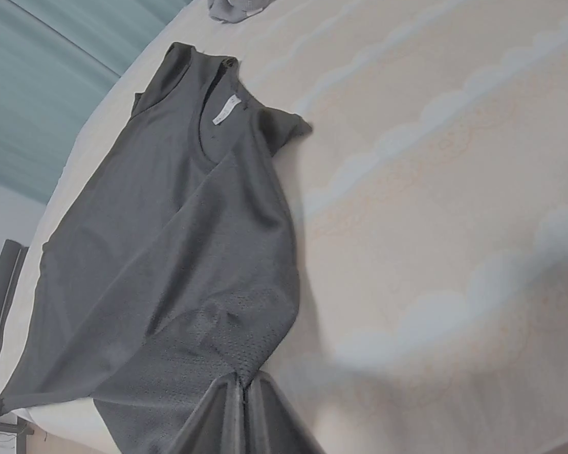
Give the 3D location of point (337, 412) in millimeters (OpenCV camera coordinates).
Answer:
(23, 72, 91)

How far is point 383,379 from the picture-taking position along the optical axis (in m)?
0.089

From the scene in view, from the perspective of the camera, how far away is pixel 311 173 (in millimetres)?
147

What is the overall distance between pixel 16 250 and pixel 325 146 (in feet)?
8.716

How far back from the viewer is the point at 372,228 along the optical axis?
0.116m

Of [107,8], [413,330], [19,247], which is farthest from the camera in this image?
[19,247]

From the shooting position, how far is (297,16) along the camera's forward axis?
245mm

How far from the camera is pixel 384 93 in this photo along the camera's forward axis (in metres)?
0.142

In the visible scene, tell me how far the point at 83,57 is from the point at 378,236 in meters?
1.886

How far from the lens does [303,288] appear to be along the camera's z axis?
121 mm

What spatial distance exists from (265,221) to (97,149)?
631 mm

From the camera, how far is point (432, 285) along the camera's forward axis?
9.3 cm

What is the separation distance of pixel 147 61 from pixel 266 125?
2.814 feet

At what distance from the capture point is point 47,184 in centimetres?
177.6

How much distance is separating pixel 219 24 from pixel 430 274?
1.667ft

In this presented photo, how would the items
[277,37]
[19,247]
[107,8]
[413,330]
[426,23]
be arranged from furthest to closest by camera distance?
[19,247], [107,8], [277,37], [426,23], [413,330]

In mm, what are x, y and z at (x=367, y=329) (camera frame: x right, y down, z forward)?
(34, 40, 99)

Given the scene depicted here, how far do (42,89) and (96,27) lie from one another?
0.592m

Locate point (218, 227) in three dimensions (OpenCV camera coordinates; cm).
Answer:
(-3.8, 0.0, 14.9)

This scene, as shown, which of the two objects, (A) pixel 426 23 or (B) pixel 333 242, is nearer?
(B) pixel 333 242

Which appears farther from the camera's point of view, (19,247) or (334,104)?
(19,247)

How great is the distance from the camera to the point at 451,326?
8.4cm

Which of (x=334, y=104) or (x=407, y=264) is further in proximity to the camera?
(x=334, y=104)
